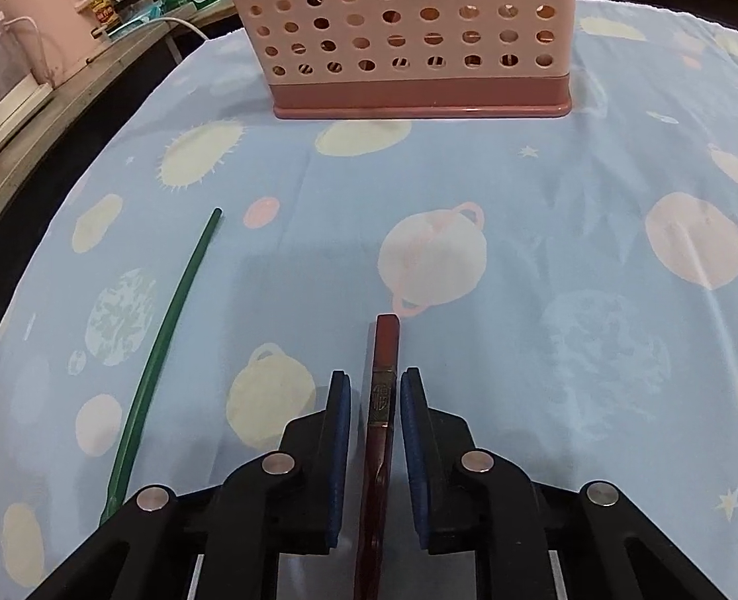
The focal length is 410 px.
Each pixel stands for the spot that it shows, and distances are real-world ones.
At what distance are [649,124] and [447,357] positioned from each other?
0.17 meters

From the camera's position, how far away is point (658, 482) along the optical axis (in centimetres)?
9.2

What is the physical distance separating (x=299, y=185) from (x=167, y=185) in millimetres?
96

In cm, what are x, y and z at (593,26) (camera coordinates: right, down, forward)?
(18.4, -22.2, 24.4)

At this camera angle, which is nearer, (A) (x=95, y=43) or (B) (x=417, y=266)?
(B) (x=417, y=266)

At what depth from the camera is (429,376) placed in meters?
0.13

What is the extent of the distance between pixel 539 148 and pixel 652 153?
6.1cm

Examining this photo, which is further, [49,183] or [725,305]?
[49,183]

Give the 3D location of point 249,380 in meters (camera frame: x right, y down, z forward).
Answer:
(-0.044, 0.030, 0.145)

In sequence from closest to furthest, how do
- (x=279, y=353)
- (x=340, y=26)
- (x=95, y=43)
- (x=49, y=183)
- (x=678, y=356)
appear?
(x=678, y=356), (x=279, y=353), (x=340, y=26), (x=49, y=183), (x=95, y=43)

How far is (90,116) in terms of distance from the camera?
0.40 metres

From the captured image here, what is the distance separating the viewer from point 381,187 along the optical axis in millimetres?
180

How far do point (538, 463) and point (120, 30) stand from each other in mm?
847

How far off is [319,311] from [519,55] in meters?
0.16

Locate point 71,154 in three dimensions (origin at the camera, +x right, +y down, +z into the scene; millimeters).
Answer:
(-399, -189, 417)

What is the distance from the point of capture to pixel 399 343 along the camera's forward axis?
5.46 inches

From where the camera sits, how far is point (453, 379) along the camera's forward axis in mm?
128

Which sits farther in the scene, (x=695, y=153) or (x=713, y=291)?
(x=695, y=153)

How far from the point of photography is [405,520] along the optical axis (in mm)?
108

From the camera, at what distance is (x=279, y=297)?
161 mm

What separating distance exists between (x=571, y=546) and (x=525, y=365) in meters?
0.07

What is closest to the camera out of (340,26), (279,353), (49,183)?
(279,353)

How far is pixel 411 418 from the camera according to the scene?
0.320 feet
